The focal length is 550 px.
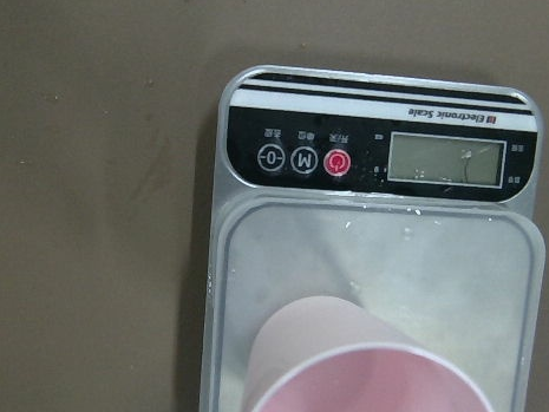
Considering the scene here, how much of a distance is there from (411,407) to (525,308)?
0.266 feet

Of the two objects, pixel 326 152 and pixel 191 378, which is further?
pixel 191 378

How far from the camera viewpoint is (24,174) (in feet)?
0.79

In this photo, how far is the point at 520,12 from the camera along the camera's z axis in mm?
264

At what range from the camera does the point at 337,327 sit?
17.4 cm

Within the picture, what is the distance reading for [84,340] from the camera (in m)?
0.26

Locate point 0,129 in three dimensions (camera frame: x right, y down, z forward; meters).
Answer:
(-0.120, -0.034, 0.238)

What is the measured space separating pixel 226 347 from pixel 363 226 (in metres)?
0.08

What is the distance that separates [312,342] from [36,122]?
0.16 m

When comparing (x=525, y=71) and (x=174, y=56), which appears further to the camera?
(x=525, y=71)

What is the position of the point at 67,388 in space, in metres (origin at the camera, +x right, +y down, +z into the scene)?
(-0.098, 0.087, 0.258)

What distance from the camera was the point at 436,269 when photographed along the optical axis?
235mm

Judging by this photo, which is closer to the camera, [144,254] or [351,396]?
[351,396]

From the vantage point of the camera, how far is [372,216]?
9.02 inches

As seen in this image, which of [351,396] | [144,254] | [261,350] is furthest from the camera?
[144,254]

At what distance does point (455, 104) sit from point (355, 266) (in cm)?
8.5

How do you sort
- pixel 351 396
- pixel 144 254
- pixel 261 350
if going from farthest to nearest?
pixel 144 254 > pixel 351 396 > pixel 261 350

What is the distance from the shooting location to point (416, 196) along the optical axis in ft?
0.81

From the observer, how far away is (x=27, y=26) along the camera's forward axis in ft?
0.77

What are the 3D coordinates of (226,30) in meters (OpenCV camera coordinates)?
(-0.022, -0.079, 0.245)

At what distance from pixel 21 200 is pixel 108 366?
0.286 feet

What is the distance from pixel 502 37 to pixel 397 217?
4.27 inches

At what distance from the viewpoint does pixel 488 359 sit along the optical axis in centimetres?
24.4
